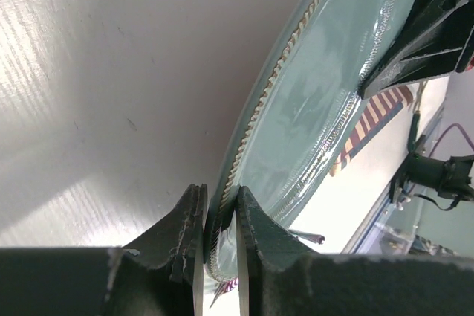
Pushing the striped red-blue-white patchwork placemat at pixel (388, 102) rightward: does that bring it nearer the image centre?
(1) yes (2) no
Answer:
2
Suppose a robot drags the striped red-blue-white patchwork placemat at pixel (388, 102) a little to the right. Relative to the image, is that away from the centre or toward the centre?
(1) away from the centre (2) toward the centre
Answer:
1
